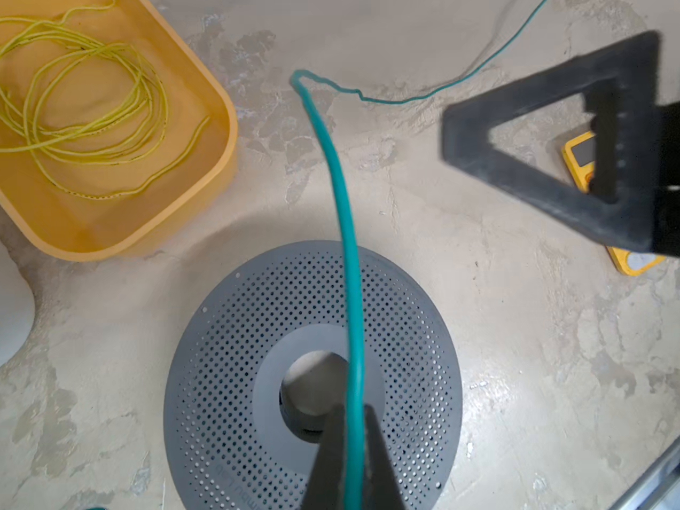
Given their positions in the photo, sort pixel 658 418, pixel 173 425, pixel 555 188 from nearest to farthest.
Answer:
pixel 555 188 < pixel 173 425 < pixel 658 418

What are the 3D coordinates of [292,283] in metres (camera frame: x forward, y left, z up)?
(0.259, 0.033, -0.018)

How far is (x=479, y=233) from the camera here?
0.34m

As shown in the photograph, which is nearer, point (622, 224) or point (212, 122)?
point (622, 224)

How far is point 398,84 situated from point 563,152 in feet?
0.59

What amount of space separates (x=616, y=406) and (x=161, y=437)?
400mm

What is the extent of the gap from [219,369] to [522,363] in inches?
10.36

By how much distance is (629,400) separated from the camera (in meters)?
0.34

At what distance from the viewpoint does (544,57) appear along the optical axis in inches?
14.85

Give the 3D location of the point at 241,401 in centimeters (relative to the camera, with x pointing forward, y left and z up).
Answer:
(24.8, 6.4, -8.9)

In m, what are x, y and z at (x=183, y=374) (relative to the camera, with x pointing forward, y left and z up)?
(0.247, 0.102, -0.071)

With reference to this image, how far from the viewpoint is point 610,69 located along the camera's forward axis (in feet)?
0.35

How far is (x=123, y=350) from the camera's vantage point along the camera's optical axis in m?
0.31

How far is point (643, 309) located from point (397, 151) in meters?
0.29

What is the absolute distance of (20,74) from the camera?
324 mm

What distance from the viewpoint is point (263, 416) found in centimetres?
24.8

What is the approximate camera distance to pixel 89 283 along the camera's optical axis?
0.31 meters

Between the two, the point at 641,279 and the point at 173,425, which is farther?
the point at 641,279

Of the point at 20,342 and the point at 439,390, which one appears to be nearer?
the point at 439,390

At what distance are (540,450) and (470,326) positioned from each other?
0.12 m

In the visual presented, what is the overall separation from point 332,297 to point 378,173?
137 millimetres

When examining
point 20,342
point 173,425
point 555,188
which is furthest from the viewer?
point 20,342

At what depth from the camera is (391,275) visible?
26.5cm
